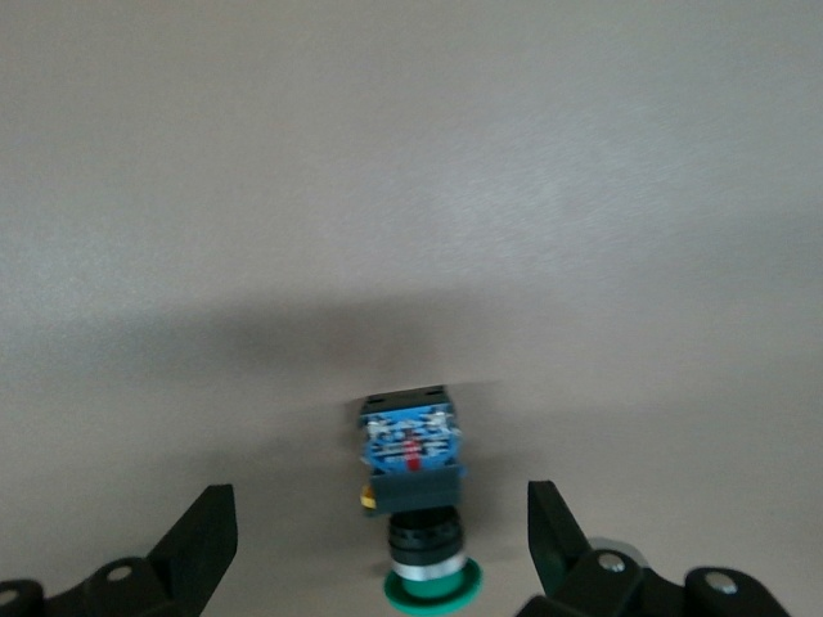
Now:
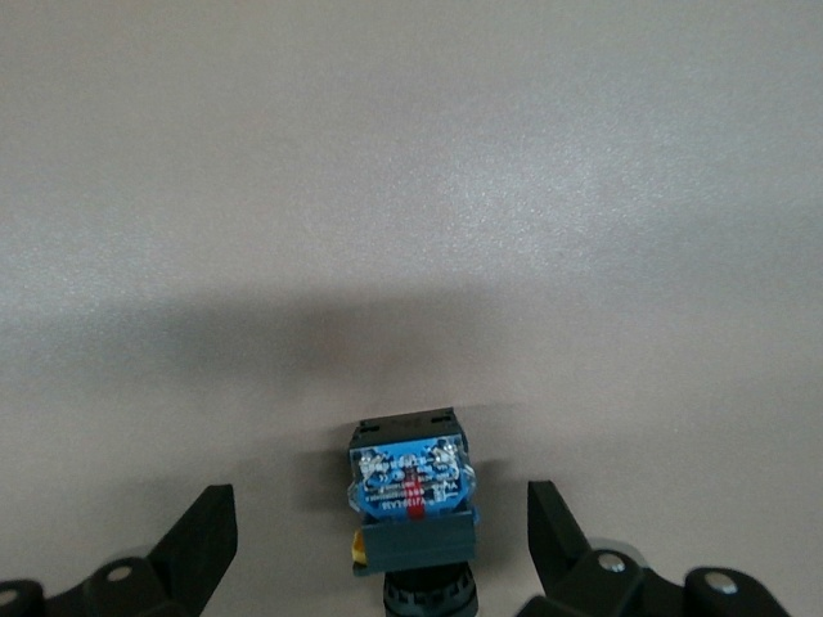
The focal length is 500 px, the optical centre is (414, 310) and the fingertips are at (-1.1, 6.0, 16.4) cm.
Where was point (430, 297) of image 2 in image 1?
[424, 295]
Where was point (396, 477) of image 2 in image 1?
[398, 437]
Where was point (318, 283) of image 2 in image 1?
[333, 283]
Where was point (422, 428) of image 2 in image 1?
[418, 399]
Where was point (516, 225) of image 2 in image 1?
[498, 234]
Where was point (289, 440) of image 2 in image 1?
[310, 410]
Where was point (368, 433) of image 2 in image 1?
[375, 404]
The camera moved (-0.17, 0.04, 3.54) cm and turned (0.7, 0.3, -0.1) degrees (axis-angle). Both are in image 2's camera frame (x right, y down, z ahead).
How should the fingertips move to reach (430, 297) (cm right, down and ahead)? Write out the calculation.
Match in image 1: (424, 295)
Lens distortion: small
Corrected for the turn = (424, 295) rotated by (-0.7, -0.3, 0.1) degrees = (421, 301)
Shift in x = 421 − 430 = -9 px, too small to triangulate
Depth ≈ 16.2 cm
Right of the camera = (x − centre x) × depth ÷ focal length = (430 − 414) × 16.2 ÷ 500 = 0.5 cm
Down from the camera = (y − centre y) × depth ÷ focal length = (297 − 310) × 16.2 ÷ 500 = -0.4 cm
From the fingertips = (right, down, depth) − fingertips = (0.5, -0.4, 16.2) − (-1.1, 6.0, 16.4) = (1.6, -6.4, -0.2) cm
Between the fingers? no
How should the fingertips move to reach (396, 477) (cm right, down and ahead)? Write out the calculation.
Match in image 1: (398, 437)
Lens distortion: small
Corrected for the turn = (398, 437) rotated by (-0.7, -0.3, 0.1) degrees = (395, 444)
Shift in y = 444 − 477 = -33 px
Pixels from centre = 444 − 310 = 134 px
Depth = (focal length × move down − pixels from centre × move ahead) ÷ shift = (500 × 0.04 − 134 × 3.54) ÷ (-33) = (20 − 474.36) ÷ (-33) = -454.36 ÷ (-33) = 13.8 cm
Right of the camera = (x − centre x) × depth ÷ focal length = (396 − 414) × 13.8 ÷ 500 = -0.5 cm
Down from the camera = (y − centre y) × depth ÷ focal length = (477 − 310) × 13.8 ÷ 500 = 4.6 cm
From the fingertips = (right, down, depth) − fingertips = (-0.5, 4.6, 13.8) − (-1.1, 6.0, 16.4) = (0.6, -1.4, -2.6) cm
Between the fingers? maybe
